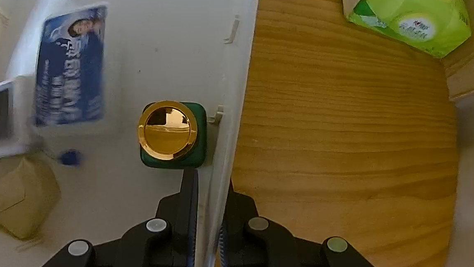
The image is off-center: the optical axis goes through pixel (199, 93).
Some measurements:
**What is the position of the green tissue pack in m, measured from the camera along the axes x right, y down, z forward?**
(0.162, -0.084, 0.143)

